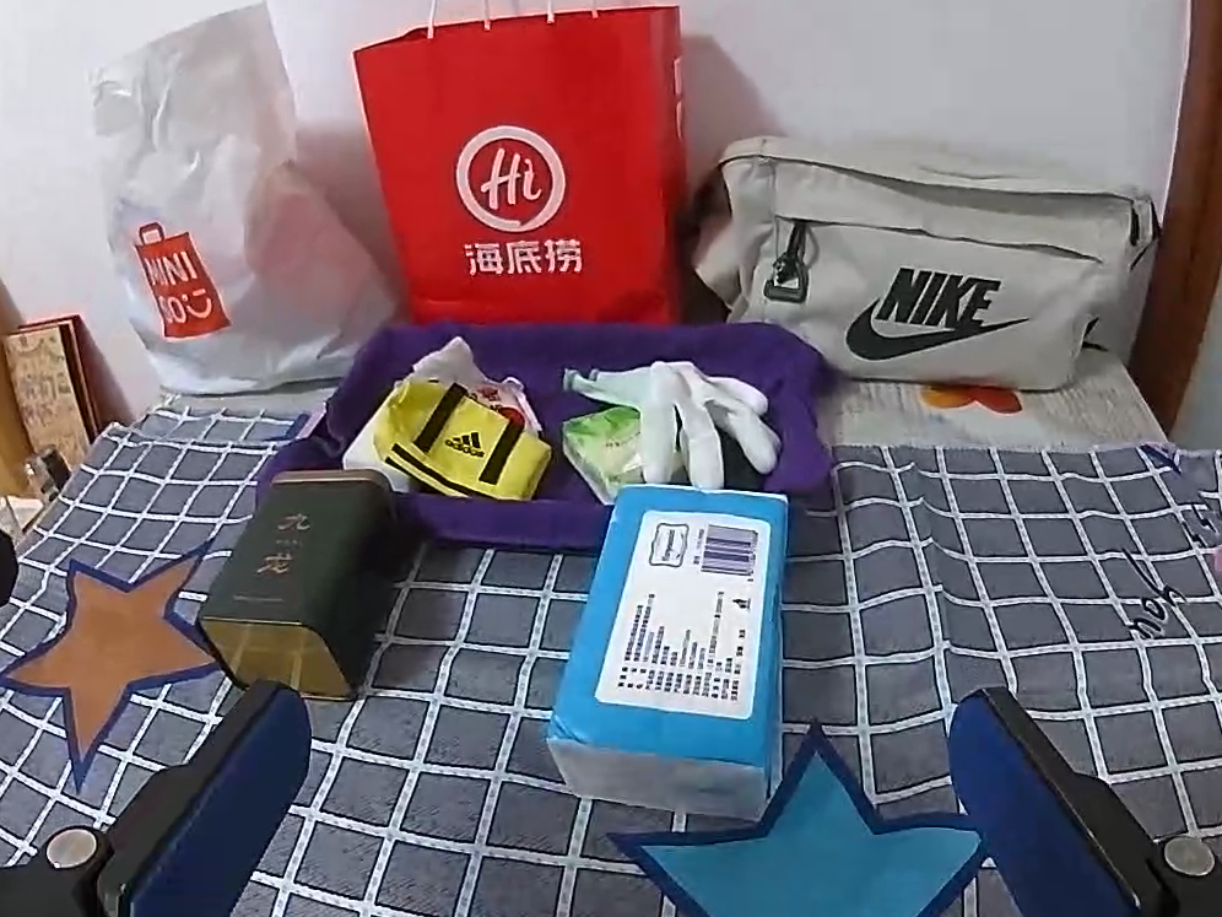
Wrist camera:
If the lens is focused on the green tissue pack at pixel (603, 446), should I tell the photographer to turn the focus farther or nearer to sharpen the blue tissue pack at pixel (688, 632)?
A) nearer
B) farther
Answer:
A)
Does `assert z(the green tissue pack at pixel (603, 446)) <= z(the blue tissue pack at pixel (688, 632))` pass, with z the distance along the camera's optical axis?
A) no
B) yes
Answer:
A)
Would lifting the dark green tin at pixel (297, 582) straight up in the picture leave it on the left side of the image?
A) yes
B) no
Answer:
A)
